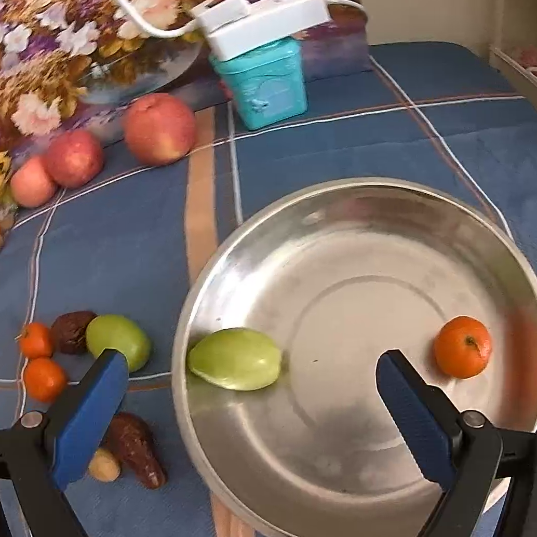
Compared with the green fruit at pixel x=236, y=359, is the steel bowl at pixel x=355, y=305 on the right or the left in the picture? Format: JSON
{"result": "right"}

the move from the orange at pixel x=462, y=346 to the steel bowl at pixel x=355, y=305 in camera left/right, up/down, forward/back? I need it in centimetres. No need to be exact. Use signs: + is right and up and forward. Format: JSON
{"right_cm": -5, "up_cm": 2, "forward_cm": 6}

